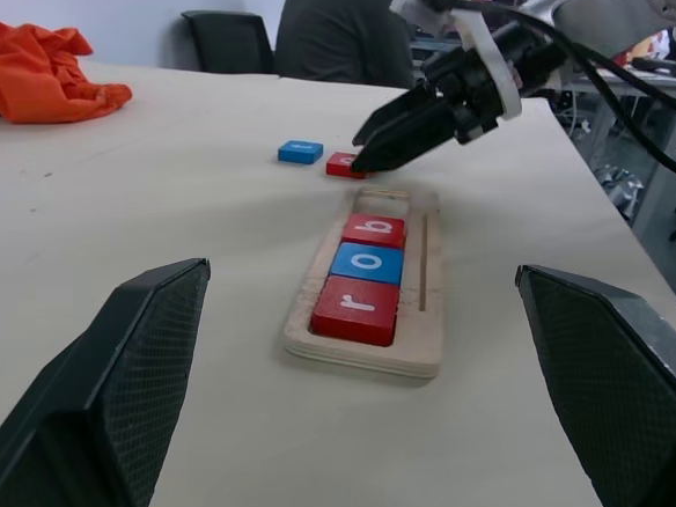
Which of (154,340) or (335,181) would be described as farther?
(335,181)

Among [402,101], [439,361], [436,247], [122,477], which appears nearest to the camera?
[122,477]

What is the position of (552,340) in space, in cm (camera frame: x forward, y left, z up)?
(8.8, -4.1, -1.7)

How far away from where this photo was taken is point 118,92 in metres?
0.48

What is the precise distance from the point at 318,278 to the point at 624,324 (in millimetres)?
141

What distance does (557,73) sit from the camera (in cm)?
27.5

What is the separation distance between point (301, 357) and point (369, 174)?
194mm

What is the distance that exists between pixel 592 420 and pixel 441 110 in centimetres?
23.4

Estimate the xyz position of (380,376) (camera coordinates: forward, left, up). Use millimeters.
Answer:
(162, -15, -44)

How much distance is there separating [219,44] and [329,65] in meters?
0.24

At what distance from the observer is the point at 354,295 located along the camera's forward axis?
0.18 meters

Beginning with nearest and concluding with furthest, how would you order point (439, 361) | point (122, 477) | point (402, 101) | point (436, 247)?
point (122, 477), point (439, 361), point (436, 247), point (402, 101)

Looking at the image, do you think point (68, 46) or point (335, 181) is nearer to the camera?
point (335, 181)

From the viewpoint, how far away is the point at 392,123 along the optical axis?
297mm

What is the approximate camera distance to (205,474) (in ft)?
0.34

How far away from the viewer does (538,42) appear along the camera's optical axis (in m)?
0.27

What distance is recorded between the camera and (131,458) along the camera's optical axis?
0.06 m

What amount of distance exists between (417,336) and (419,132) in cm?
15.8

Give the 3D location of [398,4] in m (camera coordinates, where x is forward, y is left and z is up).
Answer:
(0.271, -0.036, 0.149)

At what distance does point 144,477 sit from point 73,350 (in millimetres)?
22

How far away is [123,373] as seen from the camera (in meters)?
0.06

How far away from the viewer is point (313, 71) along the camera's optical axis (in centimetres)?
102.4
